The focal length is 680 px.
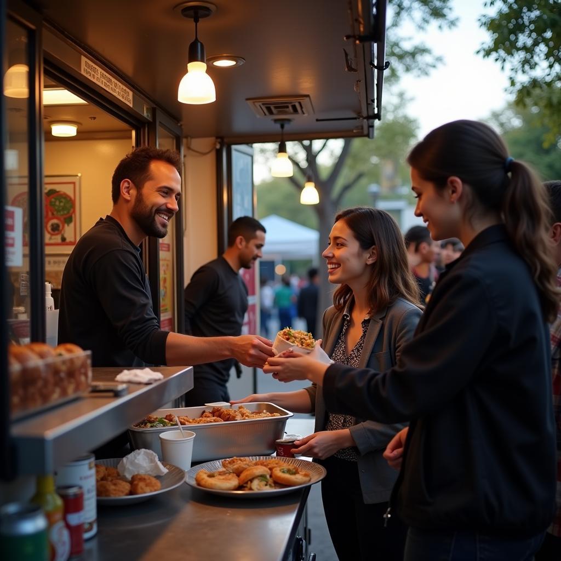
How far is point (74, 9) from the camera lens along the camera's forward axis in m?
3.06

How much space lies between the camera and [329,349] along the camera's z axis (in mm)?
3182

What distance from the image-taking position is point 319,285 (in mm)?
14391

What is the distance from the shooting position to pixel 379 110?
5055 millimetres

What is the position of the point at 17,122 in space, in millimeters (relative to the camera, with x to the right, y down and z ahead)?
(-1045, -629, 2688)

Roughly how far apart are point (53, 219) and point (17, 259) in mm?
3535

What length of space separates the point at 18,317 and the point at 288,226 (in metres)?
15.8

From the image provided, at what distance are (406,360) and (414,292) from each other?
1.26m

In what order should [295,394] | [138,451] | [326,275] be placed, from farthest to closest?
[326,275]
[295,394]
[138,451]

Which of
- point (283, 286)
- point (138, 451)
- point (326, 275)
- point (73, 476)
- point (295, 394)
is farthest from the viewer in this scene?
point (283, 286)

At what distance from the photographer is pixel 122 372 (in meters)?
2.36

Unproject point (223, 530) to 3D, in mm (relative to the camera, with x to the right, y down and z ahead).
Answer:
(-189, 831, 2248)

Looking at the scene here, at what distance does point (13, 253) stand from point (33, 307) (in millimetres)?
261

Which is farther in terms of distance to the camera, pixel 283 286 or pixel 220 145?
pixel 283 286

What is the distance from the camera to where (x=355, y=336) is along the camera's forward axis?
3127 millimetres

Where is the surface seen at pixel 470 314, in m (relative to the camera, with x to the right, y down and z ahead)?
(0.50, 0.09, 1.78)

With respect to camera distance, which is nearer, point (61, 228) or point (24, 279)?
point (24, 279)

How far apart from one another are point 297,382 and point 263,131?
6954 mm

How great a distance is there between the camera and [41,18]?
297 centimetres

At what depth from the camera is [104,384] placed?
2.03 metres

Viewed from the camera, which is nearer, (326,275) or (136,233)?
(136,233)

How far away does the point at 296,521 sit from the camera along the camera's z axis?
241cm

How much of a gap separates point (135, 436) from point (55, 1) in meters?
1.92
